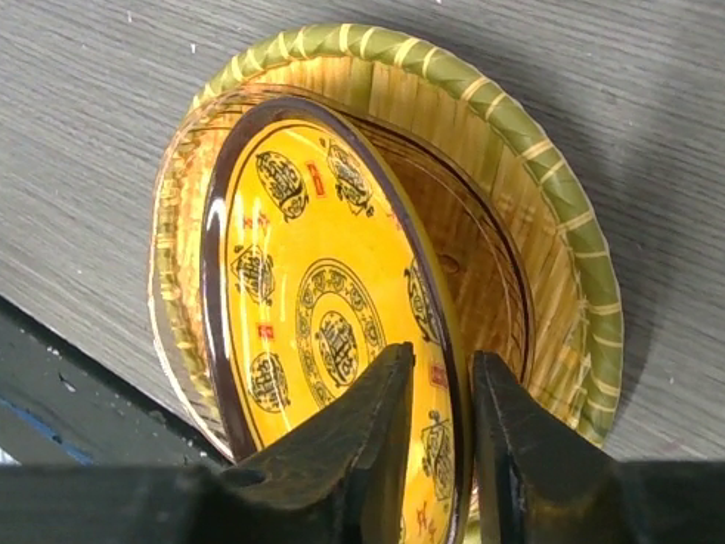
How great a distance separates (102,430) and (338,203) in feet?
0.831

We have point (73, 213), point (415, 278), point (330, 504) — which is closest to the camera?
point (330, 504)

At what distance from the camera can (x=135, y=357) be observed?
32.5 centimetres

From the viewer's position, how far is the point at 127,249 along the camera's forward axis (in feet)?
1.001

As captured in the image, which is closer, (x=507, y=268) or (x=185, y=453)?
(x=507, y=268)

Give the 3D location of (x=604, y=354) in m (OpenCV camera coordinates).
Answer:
(0.064, 0.022, 0.161)

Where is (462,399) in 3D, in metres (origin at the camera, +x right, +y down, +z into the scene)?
(0.021, 0.027, 0.131)

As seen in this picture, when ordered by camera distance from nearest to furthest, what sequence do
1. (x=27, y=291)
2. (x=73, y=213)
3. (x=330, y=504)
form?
(x=330, y=504) < (x=73, y=213) < (x=27, y=291)

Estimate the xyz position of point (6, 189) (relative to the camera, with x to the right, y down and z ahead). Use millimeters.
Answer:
(-177, -41, 349)

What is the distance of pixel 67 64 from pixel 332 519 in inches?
10.95

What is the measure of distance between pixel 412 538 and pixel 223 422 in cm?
10.3

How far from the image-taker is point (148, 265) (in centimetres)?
30.0

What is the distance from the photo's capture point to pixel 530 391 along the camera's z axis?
17.1 centimetres

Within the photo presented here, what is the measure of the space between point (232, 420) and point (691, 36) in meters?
0.186

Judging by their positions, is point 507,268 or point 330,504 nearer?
point 330,504

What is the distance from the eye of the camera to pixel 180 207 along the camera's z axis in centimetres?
23.3

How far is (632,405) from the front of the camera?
18.4 cm

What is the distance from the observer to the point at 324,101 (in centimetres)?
19.6

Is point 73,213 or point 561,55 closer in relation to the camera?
point 561,55

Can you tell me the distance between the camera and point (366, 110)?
0.626ft

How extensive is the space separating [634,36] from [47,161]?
27.0 cm

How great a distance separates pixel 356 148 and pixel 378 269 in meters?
0.033

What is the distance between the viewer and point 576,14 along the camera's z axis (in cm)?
16.5
